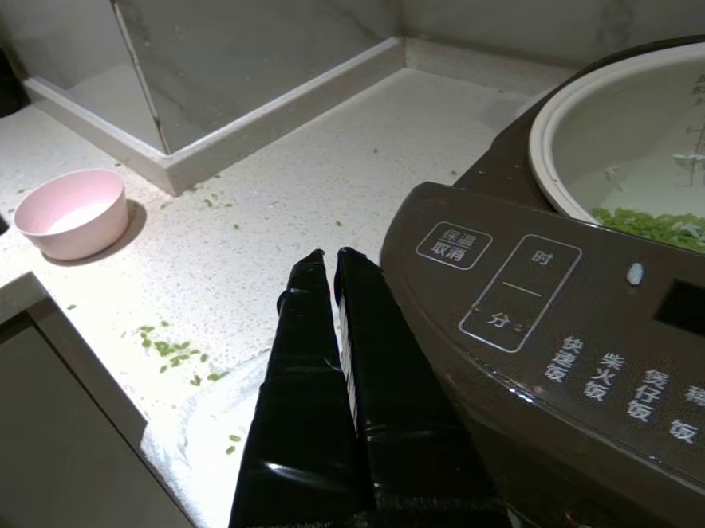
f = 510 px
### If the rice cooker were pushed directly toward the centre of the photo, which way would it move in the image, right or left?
left

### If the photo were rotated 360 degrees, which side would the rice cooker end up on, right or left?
right

